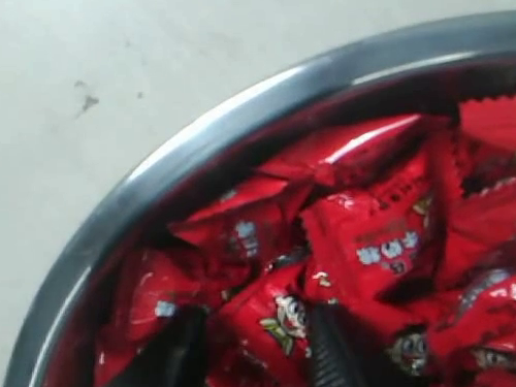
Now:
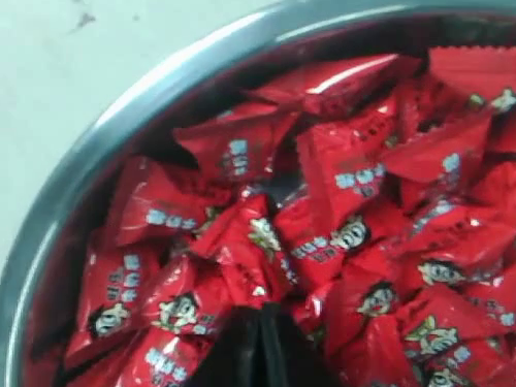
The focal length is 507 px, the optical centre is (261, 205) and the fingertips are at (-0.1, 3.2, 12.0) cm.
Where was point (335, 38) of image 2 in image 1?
[351, 102]
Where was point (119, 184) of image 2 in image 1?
[122, 278]
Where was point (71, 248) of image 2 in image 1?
[77, 350]
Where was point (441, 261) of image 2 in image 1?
[498, 351]
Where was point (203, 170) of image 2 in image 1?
[211, 256]
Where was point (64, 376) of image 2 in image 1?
out of view
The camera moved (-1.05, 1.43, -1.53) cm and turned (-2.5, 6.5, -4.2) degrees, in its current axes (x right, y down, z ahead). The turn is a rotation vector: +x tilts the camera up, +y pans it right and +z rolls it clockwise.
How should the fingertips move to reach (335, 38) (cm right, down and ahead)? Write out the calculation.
Same point in image 1: (351, 102)
Lens distortion: small
Corrected for the turn = (351, 102) rotated by (2.5, -6.5, 4.2) degrees = (301, 85)
Shift in y = 85 - 38 = 47 px
Pixels from centre = 85 - 205 = -120 px
Depth = (focal length * move down - pixels from centre * move ahead) / shift = (507 * 1.43 - (-120) * (-1.53)) / 47 = (725.01 - 183.6) / 47 = 541.41 / 47 = 11.5 cm
Right of the camera = (x - centre x) * depth / focal length = (335 - 261) * 11.5 / 507 = 1.7 cm
Down from the camera = (y - centre y) * depth / focal length = (38 - 205) * 11.5 / 507 = -3.8 cm
From the fingertips = (right, down, depth) - fingertips = (1.7, -3.8, 11.5) - (-0.1, 3.2, 12.0) = (1.8, -7.0, -0.5) cm
Between the fingers? no
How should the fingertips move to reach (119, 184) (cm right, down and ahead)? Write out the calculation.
Same point in image 1: (122, 278)
Lens distortion: small
Corrected for the turn = (122, 278) rotated by (2.5, -6.5, 4.2) degrees = (54, 245)
Shift in x = 54 - 119 = -65 px
Pixels from centre = 54 - 261 = -207 px
Depth = (focal length * move right - pixels from centre * move ahead) / shift = (507 * (-1.05) - (-207) * (-1.53)) / (-65) = (-532.35 - 316.71) / (-65) = -849.06 / (-65) = 13.1 cm
Right of the camera = (x - centre x) * depth / focal length = (119 - 261) * 13.1 / 507 = -3.7 cm
Down from the camera = (y - centre y) * depth / focal length = (184 - 205) * 13.1 / 507 = -0.5 cm
From the fingertips = (right, down, depth) - fingertips = (-3.7, -0.5, 13.1) - (-0.1, 3.2, 12.0) = (-3.6, -3.7, 1.1) cm
Between the fingers? no
